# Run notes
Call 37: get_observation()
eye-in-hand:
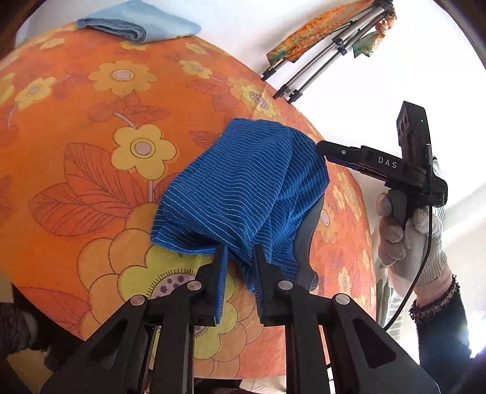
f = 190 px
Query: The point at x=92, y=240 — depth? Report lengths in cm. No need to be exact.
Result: About 11 centimeters from the camera.
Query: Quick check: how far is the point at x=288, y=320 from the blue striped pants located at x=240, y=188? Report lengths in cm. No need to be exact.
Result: That's roughly 12 centimeters.
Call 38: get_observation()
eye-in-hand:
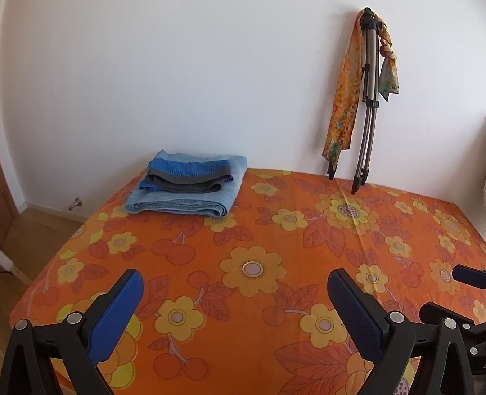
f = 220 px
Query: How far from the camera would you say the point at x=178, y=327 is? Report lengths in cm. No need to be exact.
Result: It's roughly 24 centimeters from the lens.
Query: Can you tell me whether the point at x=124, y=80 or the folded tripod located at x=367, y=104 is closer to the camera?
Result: It looks like the folded tripod located at x=367, y=104 is nearer.
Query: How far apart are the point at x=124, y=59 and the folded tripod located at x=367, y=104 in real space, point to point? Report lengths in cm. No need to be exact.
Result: I'd say 71 centimeters.
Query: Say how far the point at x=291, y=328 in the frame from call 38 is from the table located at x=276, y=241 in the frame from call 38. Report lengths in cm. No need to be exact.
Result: About 17 centimeters, straight-line.
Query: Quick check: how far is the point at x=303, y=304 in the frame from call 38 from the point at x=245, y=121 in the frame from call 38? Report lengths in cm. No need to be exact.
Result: About 49 centimeters.
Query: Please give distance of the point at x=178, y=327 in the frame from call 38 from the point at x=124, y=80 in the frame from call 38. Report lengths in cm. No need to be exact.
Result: Best guess: 70 centimeters.
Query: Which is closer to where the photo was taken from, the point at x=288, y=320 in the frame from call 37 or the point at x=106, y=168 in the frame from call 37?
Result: The point at x=288, y=320 in the frame from call 37, I think.
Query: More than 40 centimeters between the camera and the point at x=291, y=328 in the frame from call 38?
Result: no
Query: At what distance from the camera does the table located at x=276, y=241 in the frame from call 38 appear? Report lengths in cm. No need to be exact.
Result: About 40 centimeters.
